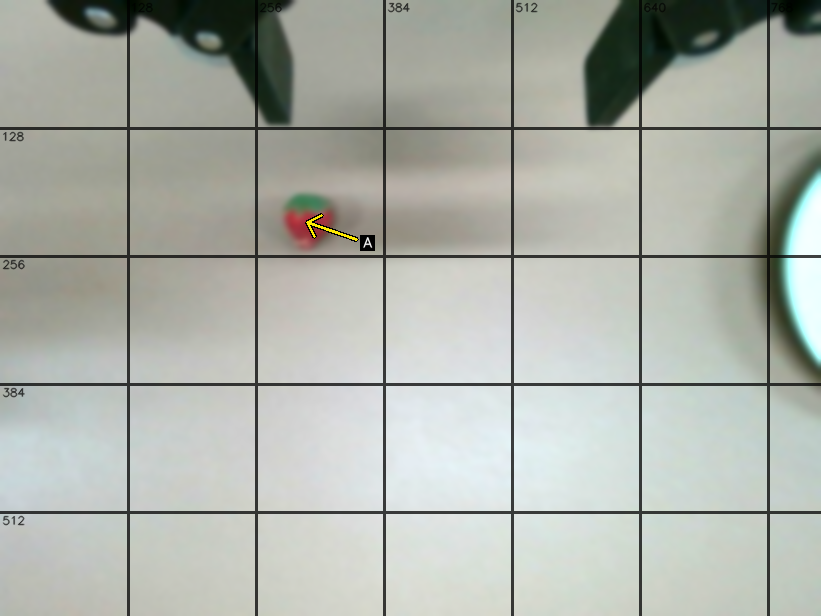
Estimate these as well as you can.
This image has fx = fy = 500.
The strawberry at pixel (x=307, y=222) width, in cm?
3.3 cm
